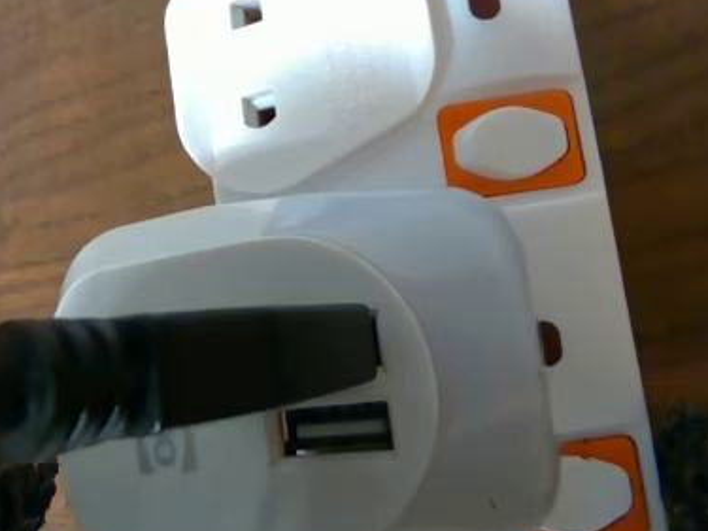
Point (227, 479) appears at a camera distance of 7.0 centimetres.
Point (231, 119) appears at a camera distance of 10.6 centimetres.
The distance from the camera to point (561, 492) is 9.3 centimetres.
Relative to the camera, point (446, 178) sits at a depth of 9.7 centimetres.
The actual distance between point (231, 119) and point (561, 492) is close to 8.0 centimetres.
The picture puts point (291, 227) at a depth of 7.2 centimetres.
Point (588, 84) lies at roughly 11.6 centimetres from the camera.
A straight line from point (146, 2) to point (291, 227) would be 10.3 centimetres long.
